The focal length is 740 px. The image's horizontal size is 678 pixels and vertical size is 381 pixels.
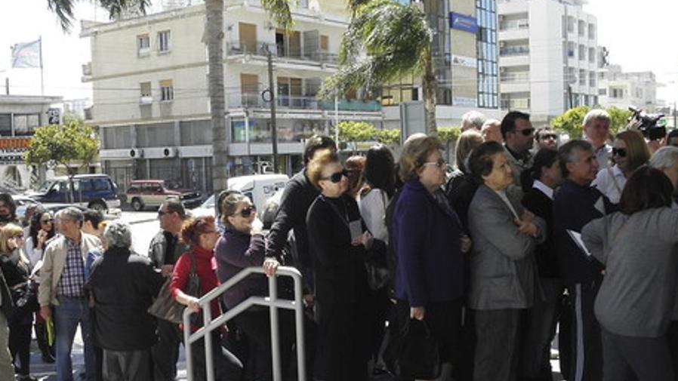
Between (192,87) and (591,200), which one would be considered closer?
(591,200)

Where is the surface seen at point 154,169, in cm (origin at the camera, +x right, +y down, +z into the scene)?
(-1198, -137, 4763)

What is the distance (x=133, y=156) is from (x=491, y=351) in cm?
4617

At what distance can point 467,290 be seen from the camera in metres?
4.42

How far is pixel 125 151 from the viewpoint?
48631mm

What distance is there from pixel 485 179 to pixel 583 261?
757 millimetres

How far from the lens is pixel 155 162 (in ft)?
156

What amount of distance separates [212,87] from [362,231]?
8.23 meters

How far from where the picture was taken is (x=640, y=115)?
799 cm

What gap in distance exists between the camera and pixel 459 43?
5958 centimetres

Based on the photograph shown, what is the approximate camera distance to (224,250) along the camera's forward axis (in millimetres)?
5468

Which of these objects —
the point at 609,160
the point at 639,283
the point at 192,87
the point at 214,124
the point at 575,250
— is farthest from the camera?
the point at 192,87

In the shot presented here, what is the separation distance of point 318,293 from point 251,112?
39.9 meters

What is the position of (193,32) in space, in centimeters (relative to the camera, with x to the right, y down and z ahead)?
(-893, -970, 4520)

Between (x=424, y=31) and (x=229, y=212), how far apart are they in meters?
12.3

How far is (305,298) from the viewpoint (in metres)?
5.38

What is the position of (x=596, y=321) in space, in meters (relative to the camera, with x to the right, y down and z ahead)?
(1.49, 0.76, 4.41)

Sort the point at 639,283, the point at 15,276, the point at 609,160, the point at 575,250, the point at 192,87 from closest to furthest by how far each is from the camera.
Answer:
the point at 639,283
the point at 575,250
the point at 609,160
the point at 15,276
the point at 192,87

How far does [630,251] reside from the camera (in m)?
3.77

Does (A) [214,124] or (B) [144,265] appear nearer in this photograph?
(B) [144,265]

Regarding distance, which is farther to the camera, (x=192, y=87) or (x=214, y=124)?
(x=192, y=87)

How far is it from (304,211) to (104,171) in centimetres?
4861

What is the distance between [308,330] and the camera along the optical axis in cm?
580
